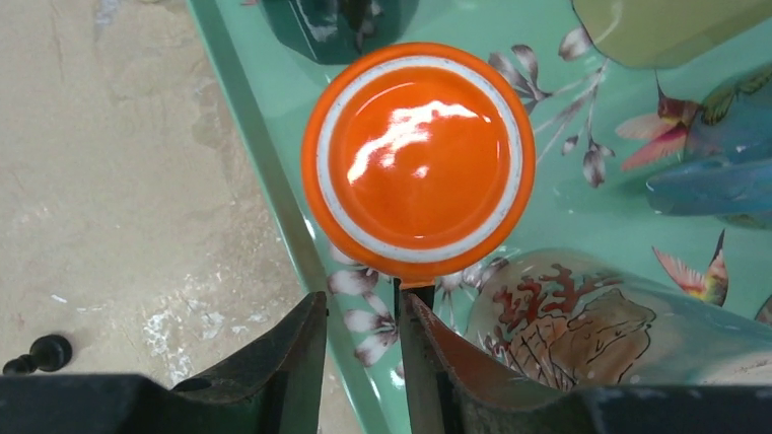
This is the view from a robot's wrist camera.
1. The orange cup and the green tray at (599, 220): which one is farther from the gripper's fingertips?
The green tray
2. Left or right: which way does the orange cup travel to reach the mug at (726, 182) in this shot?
Right
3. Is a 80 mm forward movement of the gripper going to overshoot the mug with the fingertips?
Yep
